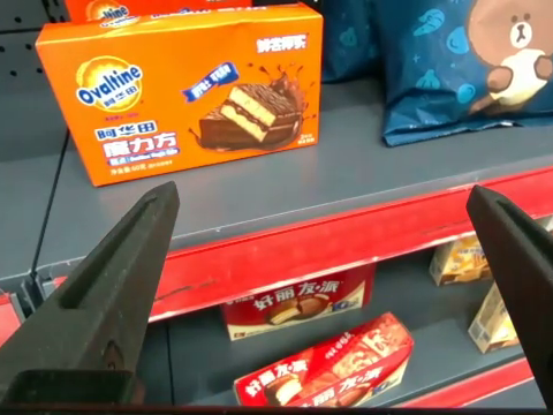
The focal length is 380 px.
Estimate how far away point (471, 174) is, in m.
0.290
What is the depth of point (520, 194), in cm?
30.3
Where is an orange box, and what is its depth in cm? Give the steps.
Pixel: (181, 93)
Opposite edges: (59, 106), (320, 84)
Apparent span = √((320 − 59)² + (106 − 84)²) = 262 px
Physical span ≈ 17.9 cm
Depth = focal length × physical span / apparent span = 380 × 17.9 / 262 = 26.0 cm
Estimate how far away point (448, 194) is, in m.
0.281
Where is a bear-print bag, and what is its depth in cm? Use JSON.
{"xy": [485, 63], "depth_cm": 29.7}
